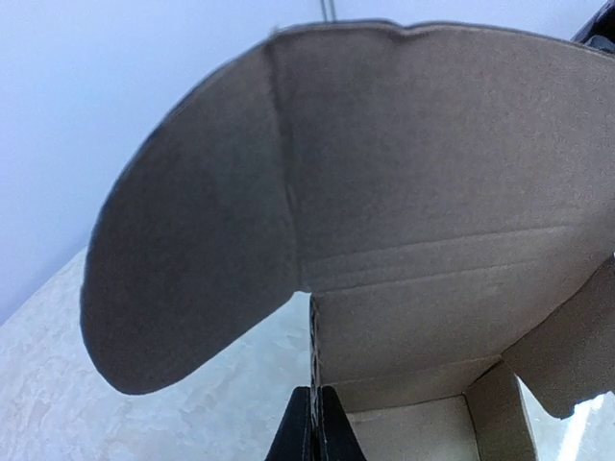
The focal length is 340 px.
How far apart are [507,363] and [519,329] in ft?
0.106

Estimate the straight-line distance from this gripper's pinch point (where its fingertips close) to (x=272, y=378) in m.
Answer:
0.167

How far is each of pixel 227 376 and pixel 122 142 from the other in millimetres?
372

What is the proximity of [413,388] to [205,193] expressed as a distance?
16.8 centimetres

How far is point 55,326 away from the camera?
1.038 feet

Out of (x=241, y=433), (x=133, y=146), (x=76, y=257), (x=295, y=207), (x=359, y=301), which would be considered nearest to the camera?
(x=295, y=207)

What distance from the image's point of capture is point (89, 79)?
0.362m

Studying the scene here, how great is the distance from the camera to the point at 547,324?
4.78 inches

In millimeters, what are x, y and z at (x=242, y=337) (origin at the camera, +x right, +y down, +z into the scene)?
(-57, 91, 279)

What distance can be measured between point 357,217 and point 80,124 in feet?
1.522

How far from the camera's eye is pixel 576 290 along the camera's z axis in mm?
105

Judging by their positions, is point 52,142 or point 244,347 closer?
point 244,347

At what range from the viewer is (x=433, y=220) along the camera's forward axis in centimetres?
7.4

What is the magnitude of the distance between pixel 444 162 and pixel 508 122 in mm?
16

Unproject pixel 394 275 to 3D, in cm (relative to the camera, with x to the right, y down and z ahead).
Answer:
(2.3, 1.2, 8.8)

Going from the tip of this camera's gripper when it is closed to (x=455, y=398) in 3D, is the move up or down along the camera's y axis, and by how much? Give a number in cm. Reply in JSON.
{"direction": "down", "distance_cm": 6.2}

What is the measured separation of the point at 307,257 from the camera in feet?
0.270

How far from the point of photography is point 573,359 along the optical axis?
10.5 cm

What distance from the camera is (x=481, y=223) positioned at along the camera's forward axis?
0.245 ft

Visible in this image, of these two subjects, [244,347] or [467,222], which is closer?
[467,222]

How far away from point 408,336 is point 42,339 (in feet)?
1.341

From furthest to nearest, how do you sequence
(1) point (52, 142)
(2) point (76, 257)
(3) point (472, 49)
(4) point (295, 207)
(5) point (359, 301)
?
(2) point (76, 257) → (1) point (52, 142) → (5) point (359, 301) → (4) point (295, 207) → (3) point (472, 49)

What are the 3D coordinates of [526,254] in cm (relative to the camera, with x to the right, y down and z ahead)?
(6.3, 0.7, 8.4)

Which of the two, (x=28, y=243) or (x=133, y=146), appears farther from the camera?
(x=133, y=146)

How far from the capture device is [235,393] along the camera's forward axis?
0.788ft

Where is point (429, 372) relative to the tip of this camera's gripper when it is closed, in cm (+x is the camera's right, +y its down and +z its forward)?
(6.0, 2.1, 6.1)

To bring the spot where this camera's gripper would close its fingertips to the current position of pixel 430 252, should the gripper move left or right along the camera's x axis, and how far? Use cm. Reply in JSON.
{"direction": "right", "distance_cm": 3.0}
